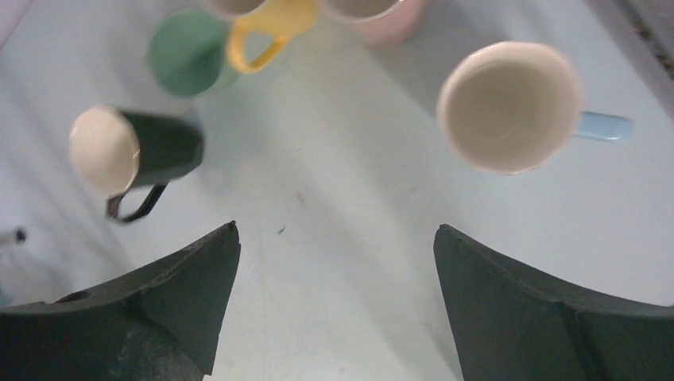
[request] Fingertips to the yellow cup at (281, 19): how far?
[reply] 9.0 inches
[request] Are my finger tips less than 20 inches off from the mug at (490, 113)?
[reply] Yep
[request] How far from the tips of my gripper is the pink cup at (385, 20)?
[reply] 6.8 inches
